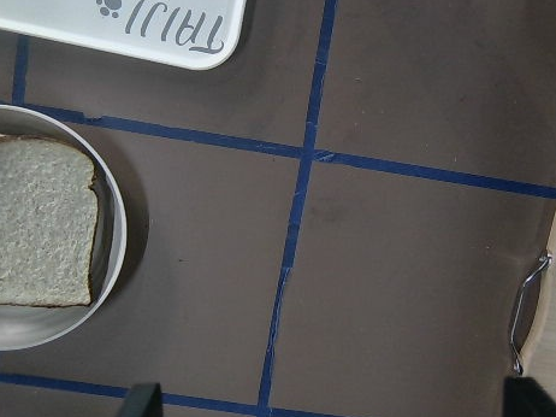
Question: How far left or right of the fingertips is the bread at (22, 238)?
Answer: left by 9.0 in

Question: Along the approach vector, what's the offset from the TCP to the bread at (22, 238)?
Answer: 11.5 in

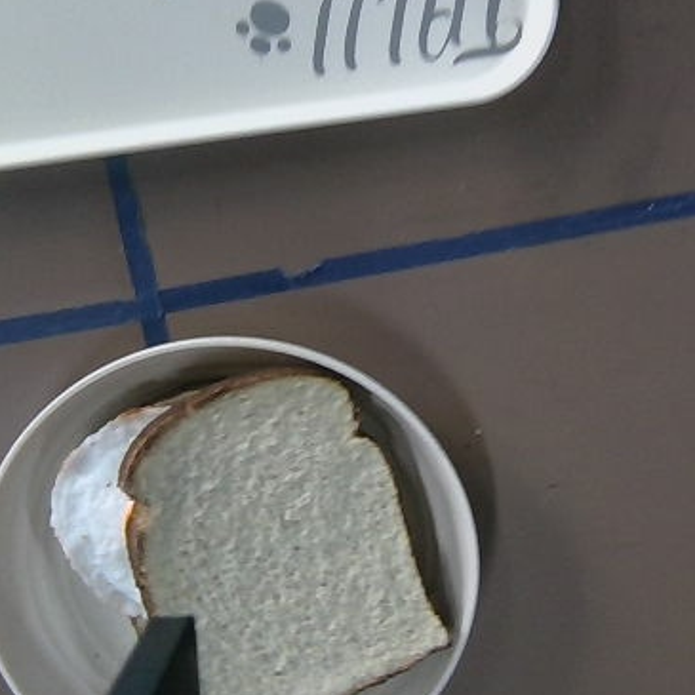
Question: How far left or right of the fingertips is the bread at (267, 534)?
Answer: left by 2.4 in

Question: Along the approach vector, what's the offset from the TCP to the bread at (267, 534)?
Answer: 6.8 in

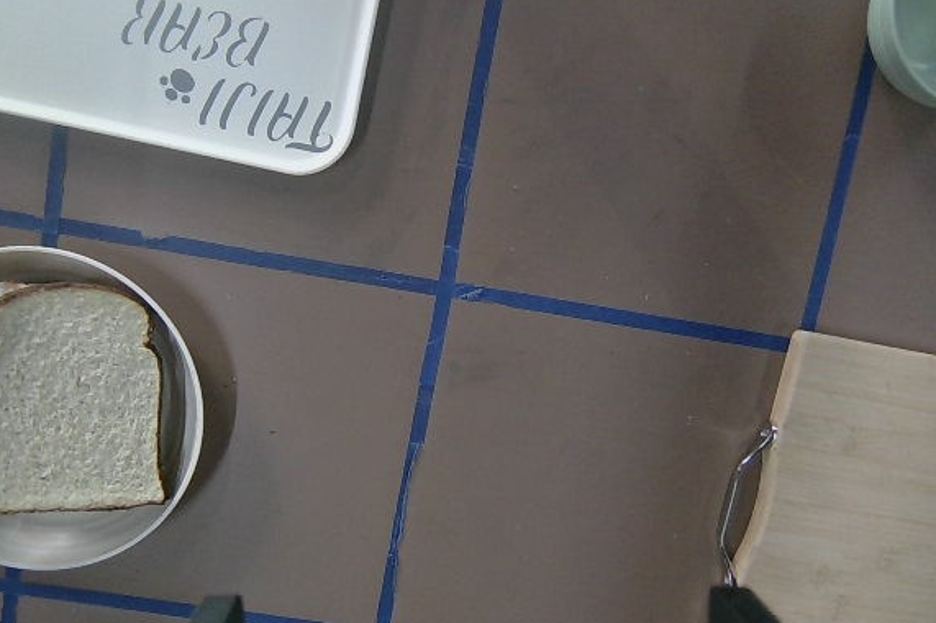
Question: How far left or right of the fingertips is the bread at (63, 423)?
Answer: left by 8.7 in

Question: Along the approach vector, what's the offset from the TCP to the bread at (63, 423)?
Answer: 11.3 in

